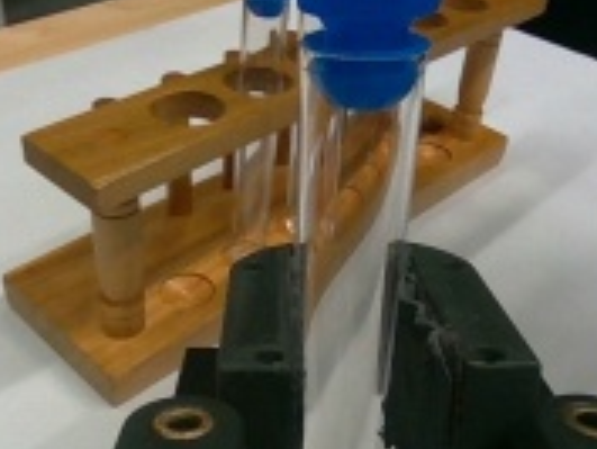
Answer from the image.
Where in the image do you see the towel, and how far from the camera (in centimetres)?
Can't see any towel.
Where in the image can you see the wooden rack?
(136,146)
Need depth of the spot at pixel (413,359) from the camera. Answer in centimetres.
8.8 cm.
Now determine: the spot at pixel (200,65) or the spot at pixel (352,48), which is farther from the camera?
The spot at pixel (200,65).
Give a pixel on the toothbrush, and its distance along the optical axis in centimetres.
Not visible.
